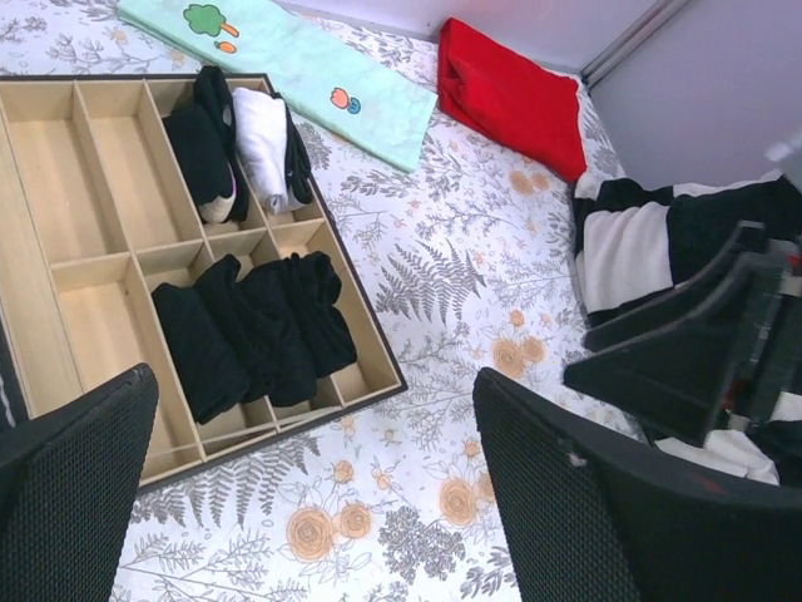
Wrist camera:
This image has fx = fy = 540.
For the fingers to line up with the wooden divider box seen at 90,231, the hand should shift 7 in to the left.
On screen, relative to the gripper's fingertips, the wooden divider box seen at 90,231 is higher.
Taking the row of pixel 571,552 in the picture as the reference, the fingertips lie above it.
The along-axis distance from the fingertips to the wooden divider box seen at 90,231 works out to 10 in.
